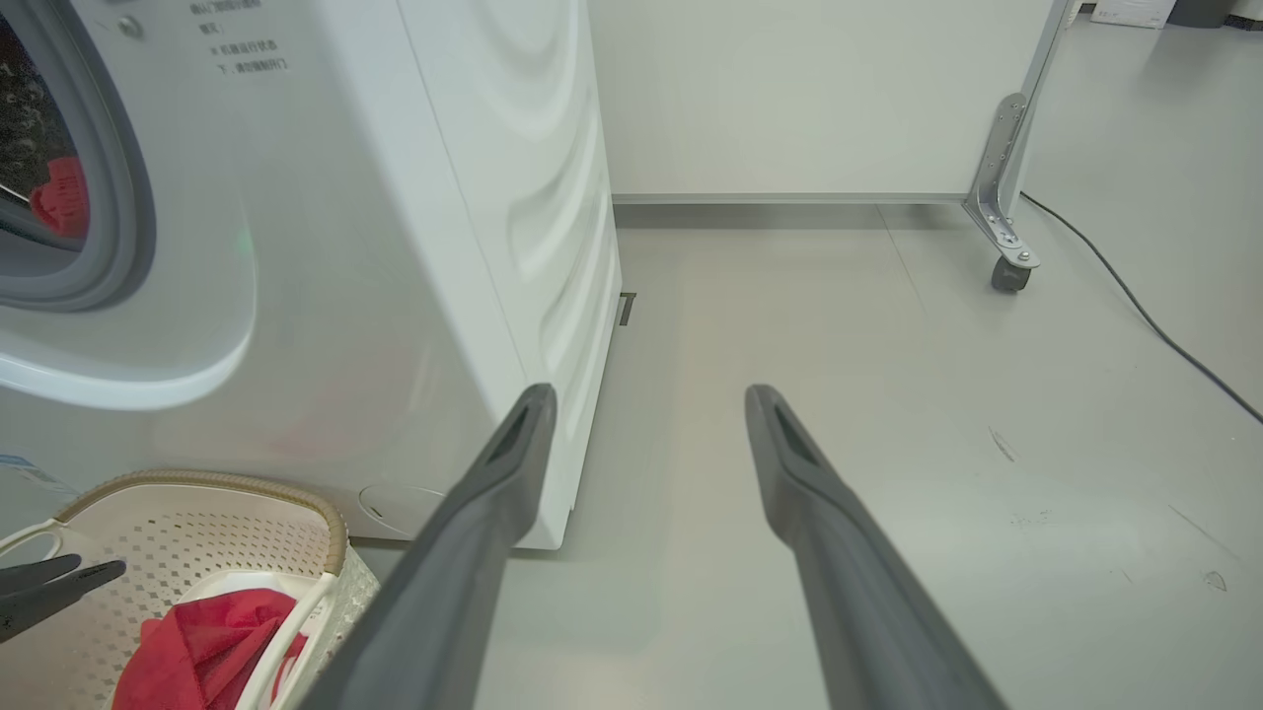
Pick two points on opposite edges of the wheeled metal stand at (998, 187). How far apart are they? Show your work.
Actual size ≈ 26.4 cm
Opposite edges: (994, 119), (1006, 290)
Size in the image = sqrt((1006 - 994)^2 + (290 - 119)^2) = 171 px
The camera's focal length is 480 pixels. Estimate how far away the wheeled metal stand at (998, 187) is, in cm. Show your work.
Distance from the camera = focal length * actual size / size in the image = 480 * 26.4 / 171 = 74.1 cm
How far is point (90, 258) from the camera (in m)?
0.278
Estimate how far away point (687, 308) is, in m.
0.779
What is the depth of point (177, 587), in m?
0.467
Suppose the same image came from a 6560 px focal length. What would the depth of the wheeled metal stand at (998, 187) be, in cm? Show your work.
Distance from the camera = focal length * actual size / size in the image = 6560 * 26.4 / 171 = 1012.8 cm
